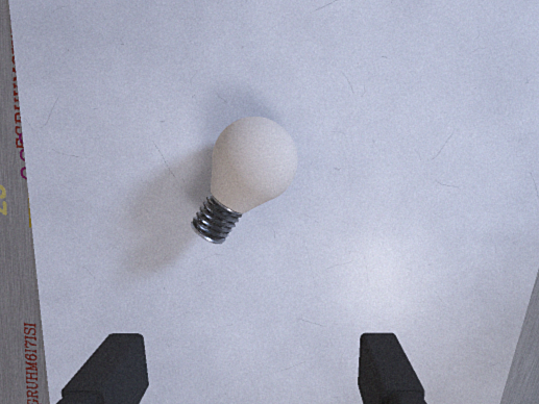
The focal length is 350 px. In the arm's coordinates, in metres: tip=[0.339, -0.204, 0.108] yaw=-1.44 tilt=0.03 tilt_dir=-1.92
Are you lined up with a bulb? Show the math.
Bulb: at (245, 174)
Spot straight below the gripper: (267, 218)
Gap right in the picture ~ -0.010 m
Gap up in the picture ~ 0.040 m
Picture right, in the arm's axes = (cos(yaw), sin(yaw)) = (cos(-1.44), sin(-1.44)) = (0.130, -0.991)
Picture up, in the arm's axes = (-sin(yaw), cos(yaw)) = (0.991, 0.130)
Move = gap right * picture right + gap up * picture up = -0.010 * (0.130, -0.991) + 0.040 * (0.991, 0.130) = (0.038, 0.015) m
New position = tip + move = (0.339, -0.204) + (0.038, 0.015) = (0.377, -0.189) m
Distance to move = sqrt(0.038**2 + 0.015**2) = 0.041 m
Lined up (within 0.02 m)? 0.041 >= 0.02, so no
